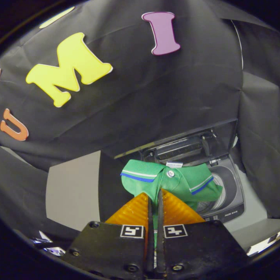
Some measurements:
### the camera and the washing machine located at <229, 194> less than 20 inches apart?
Yes

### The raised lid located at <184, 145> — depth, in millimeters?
Approx. 320 millimeters

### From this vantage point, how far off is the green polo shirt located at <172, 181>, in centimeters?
Approx. 14.1 centimeters

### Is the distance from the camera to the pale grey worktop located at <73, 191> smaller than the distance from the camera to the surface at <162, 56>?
Yes

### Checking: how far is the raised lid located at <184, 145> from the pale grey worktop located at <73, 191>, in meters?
Approx. 0.379 meters

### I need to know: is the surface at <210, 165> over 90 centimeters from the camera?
No

